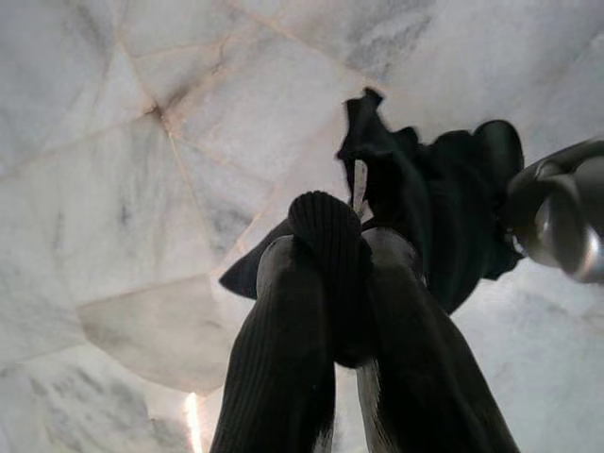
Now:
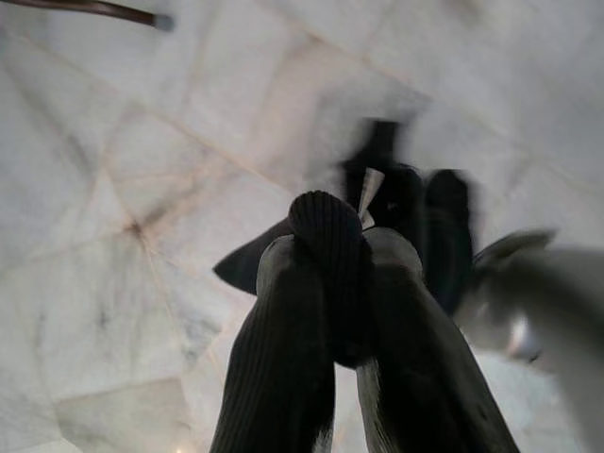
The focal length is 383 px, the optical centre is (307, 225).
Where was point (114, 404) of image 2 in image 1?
[139, 305]
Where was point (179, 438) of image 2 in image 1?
[208, 336]
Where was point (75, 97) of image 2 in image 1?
out of view
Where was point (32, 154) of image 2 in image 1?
[37, 33]
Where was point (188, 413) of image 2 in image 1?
[217, 312]
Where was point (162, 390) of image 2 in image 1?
[189, 288]
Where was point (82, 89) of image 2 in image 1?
out of view
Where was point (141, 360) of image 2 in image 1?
[166, 257]
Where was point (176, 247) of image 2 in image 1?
[202, 130]
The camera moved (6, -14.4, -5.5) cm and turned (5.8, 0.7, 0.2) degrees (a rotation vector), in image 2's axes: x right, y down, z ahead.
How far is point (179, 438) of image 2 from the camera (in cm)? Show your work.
Same point in image 1: (208, 336)
Lens distortion: small
Without the rotation = (208, 336) rotated by (-5.8, -0.7, -0.2) degrees = (200, 380)
Disparity in y = 380 - 438 = -58 px
Pixels from centre = 380 - 225 = 155 px
Depth = (focal length * move down - pixels from centre * move ahead) / disparity = (383 * (-14.4) - 155 * (-5.5)) / (-58) = (-5515.2 - (-852.5)) / (-58) = -4662.7 / (-58) = 80.4 cm
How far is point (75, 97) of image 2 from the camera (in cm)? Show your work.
Same point in image 1: out of view, so can't triangulate
Depth by eye ~ 80.5 cm
